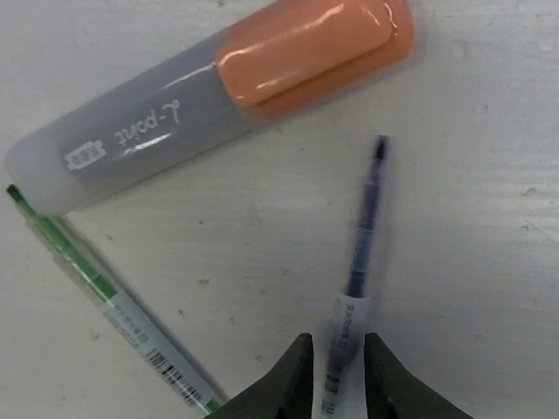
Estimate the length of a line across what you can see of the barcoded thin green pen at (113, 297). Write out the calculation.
Real span ≈ 1.0 cm
Endpoints: (100, 309), (124, 288)
Apparent span = sqrt((124 - 100)^2 + (309 - 288)^2) = 32 px
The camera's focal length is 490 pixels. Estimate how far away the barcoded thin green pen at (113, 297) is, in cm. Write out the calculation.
Distance = focal length * real span / apparent span = 490 * 1.0 / 32 = 15.3 cm
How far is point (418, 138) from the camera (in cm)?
12.9
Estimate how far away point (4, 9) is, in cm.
13.0
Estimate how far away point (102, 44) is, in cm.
13.0
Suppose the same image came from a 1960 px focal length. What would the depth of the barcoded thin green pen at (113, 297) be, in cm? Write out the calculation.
Distance = focal length * real span / apparent span = 1960 * 1.0 / 32 = 61.2 cm
